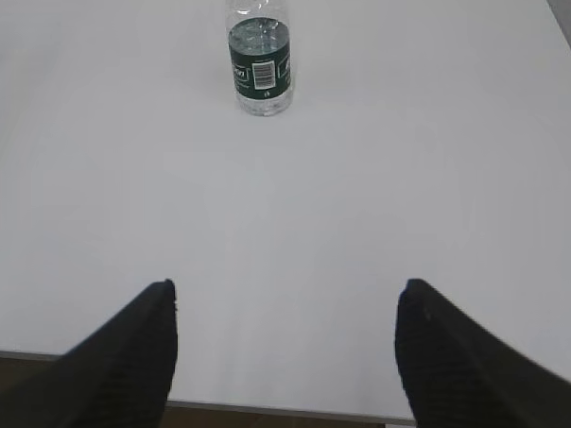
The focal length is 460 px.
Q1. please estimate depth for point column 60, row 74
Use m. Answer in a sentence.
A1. It's about 0.519 m away.

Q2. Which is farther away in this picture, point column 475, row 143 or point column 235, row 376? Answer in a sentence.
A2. The farther one is point column 475, row 143.

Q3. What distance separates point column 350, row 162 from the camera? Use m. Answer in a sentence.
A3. Its depth is about 0.441 m.

